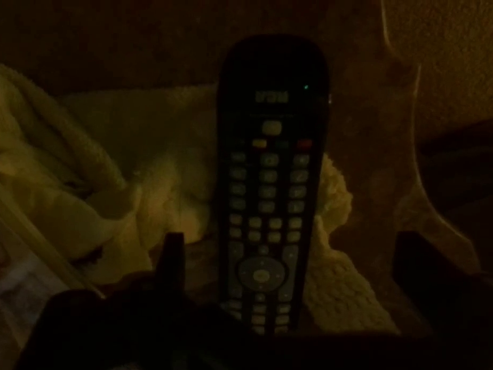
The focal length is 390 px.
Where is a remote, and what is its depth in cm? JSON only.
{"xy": [273, 83], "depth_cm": 16.2}
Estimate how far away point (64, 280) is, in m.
0.167
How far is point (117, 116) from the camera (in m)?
0.205
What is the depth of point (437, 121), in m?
0.720
